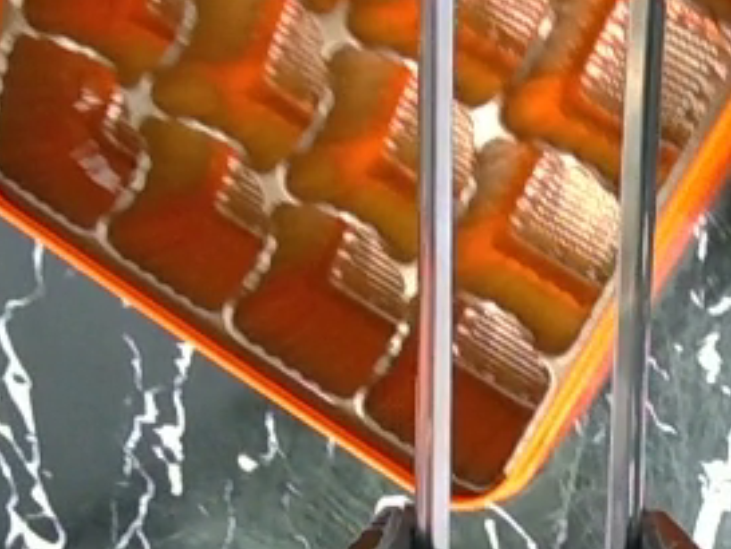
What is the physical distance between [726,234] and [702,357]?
1.39 inches

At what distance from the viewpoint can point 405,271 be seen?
0.300 meters

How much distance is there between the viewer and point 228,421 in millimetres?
363

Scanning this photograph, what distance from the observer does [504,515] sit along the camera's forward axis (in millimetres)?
322

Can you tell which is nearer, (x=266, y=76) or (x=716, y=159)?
(x=716, y=159)

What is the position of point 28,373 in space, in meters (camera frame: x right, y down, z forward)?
(-0.120, 0.037, 0.402)

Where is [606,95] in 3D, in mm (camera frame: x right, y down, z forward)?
(61, -45, 266)

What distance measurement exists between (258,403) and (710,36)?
189 millimetres

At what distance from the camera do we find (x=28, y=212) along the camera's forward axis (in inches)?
12.10

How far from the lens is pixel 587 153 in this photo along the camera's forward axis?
0.274 meters

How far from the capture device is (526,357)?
27.1 cm

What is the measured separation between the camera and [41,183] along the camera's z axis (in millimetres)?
312

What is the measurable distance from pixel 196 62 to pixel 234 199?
0.047 meters

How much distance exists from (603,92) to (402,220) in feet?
0.219

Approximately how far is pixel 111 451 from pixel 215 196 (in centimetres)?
12.4

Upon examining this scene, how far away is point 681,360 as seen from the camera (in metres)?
0.284

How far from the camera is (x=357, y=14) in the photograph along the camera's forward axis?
28.1 cm

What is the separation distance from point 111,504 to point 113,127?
152 mm

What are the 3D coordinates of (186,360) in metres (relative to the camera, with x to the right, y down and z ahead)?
(-0.059, 0.030, 0.365)
